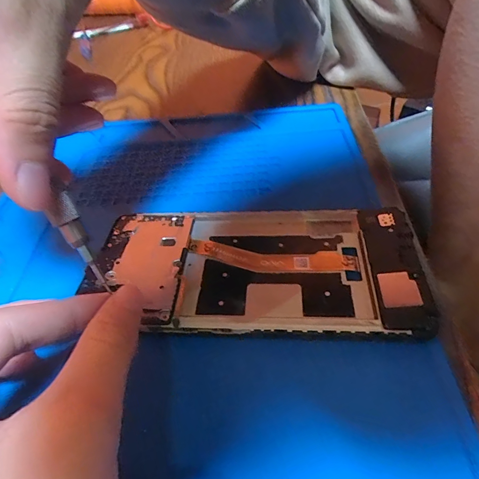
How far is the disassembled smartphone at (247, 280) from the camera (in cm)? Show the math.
Edges: (97, 266), (426, 266)
True size parallel to the image plane ≈ 15.1 cm
Apparent size = 426 − 97 = 329 px
Focal length ≈ 350 px
Distance from the camera = focal length × true size ÷ apparent size = 350 × 15.1 ÷ 329 = 16.1 cm
